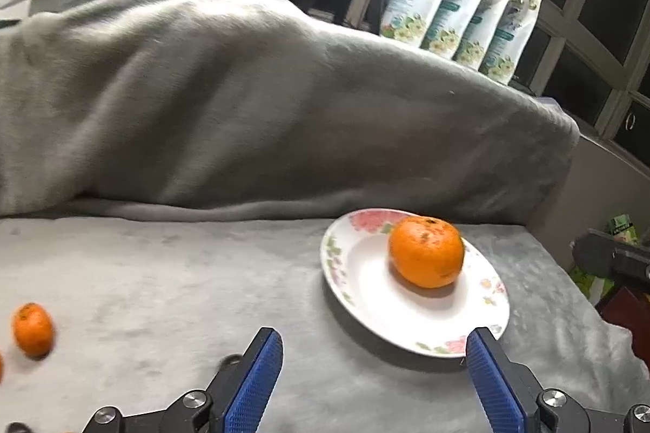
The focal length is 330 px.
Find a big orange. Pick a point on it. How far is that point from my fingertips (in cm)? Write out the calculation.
Where the fingertips would meet: pixel (374, 332), depth ≈ 13.1 cm
Big orange: pixel (427, 249), depth ≈ 27.9 cm
Forward = object depth - fingertip depth = 27.9 - 13.1 = 14.8 cm
Right of the fingertips ≈ 4.5 cm
Down from the fingertips ≈ -3.2 cm
Distance = √(forward² + right² + down²) = √(14.8² + 4.5² + (-3.2)²) = 15.8 cm
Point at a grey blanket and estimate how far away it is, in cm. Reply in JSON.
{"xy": [142, 100], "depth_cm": 19.9}
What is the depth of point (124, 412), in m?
0.14
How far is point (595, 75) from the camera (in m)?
1.31
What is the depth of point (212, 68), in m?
0.22
